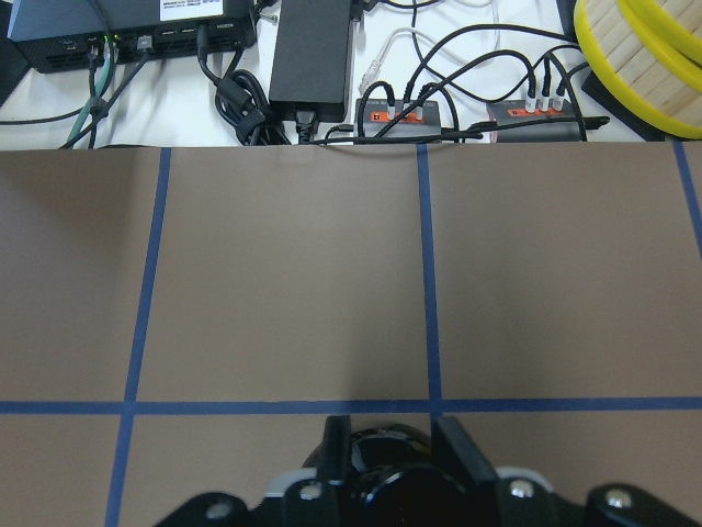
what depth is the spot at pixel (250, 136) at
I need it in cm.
55.1

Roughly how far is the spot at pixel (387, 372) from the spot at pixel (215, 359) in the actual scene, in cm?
14.8

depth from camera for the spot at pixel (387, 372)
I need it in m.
0.430

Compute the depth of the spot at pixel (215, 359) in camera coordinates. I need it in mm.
436

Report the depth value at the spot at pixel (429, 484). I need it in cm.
10.6

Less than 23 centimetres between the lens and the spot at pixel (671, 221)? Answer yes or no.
no

